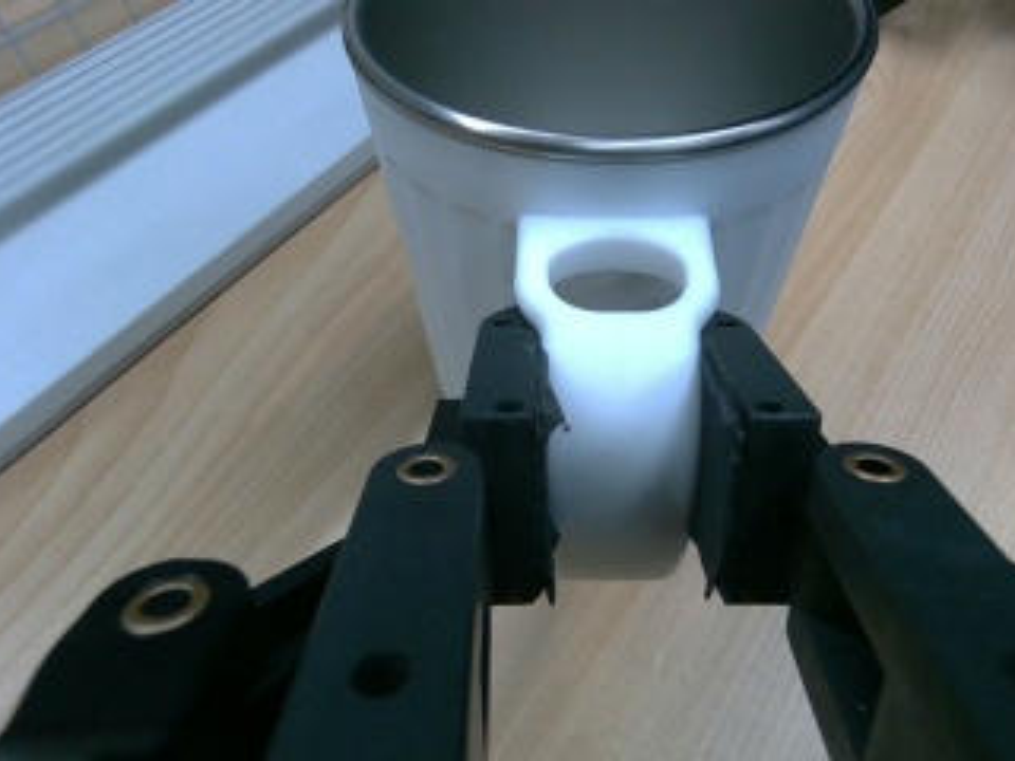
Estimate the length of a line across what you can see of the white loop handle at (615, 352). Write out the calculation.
Actual size ≈ 4.9 cm
Opposite edges: (615, 220), (615, 575)
Size in the image = 575 − 220 = 355 px
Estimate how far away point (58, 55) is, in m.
0.310
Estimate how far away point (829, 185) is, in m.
0.260
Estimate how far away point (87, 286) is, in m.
0.224
